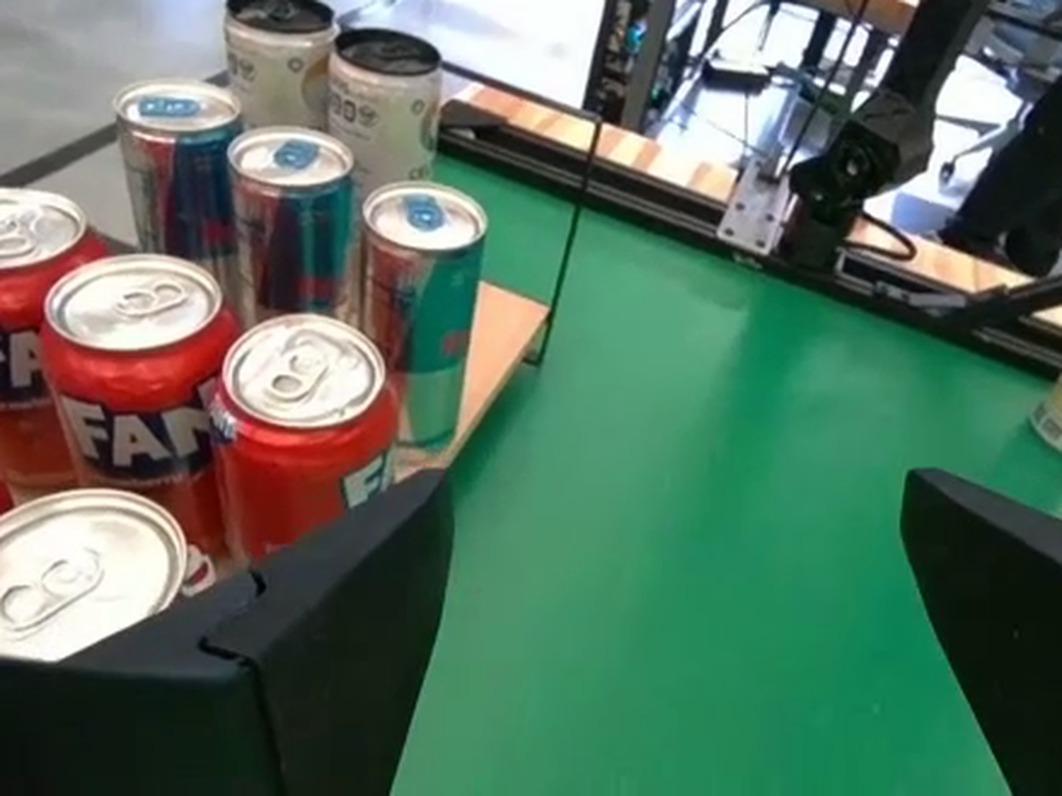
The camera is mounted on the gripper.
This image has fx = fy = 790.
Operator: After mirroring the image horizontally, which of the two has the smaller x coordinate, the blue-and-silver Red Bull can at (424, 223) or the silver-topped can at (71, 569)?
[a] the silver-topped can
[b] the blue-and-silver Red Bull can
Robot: b
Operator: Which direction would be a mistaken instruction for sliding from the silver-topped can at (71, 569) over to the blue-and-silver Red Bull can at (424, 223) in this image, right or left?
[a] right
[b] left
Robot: b
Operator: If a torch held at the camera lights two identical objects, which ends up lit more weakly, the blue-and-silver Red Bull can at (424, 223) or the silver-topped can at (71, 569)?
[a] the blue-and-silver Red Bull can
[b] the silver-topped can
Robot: a
